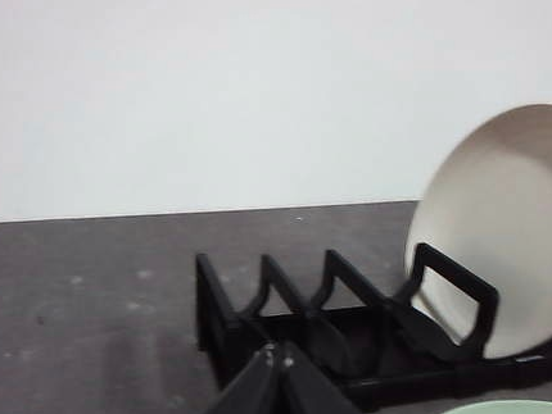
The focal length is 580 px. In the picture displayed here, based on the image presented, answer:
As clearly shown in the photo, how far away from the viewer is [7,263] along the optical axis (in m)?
0.598

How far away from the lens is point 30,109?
2.293 ft

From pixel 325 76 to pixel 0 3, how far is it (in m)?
0.390

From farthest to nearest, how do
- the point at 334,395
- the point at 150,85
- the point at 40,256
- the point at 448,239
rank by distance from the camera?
the point at 150,85, the point at 40,256, the point at 448,239, the point at 334,395

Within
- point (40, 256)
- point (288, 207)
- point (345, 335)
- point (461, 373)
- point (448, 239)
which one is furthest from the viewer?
point (288, 207)

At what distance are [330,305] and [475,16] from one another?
0.494 meters

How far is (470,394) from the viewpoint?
405 mm

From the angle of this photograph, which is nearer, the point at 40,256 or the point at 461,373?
the point at 461,373

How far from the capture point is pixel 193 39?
724mm

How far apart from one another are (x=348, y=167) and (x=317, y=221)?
0.361ft

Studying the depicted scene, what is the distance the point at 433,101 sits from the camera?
836 millimetres

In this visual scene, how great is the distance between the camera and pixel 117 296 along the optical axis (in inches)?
21.16

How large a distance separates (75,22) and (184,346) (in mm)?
425

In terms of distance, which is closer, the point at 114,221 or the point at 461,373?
the point at 461,373

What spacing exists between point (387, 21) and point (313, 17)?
0.100m

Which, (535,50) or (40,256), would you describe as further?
(535,50)

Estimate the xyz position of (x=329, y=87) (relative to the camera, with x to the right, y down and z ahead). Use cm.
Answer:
(7.1, -15.9, 78.8)

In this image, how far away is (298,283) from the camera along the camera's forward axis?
0.584 metres

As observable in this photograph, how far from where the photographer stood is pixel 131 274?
58.7cm

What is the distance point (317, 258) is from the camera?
2.127 ft

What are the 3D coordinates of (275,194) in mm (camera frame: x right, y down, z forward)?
(-1, -18, 817)

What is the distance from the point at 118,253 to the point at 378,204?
1.278 feet

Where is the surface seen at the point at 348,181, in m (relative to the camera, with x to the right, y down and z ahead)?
(0.105, -0.037, 0.842)
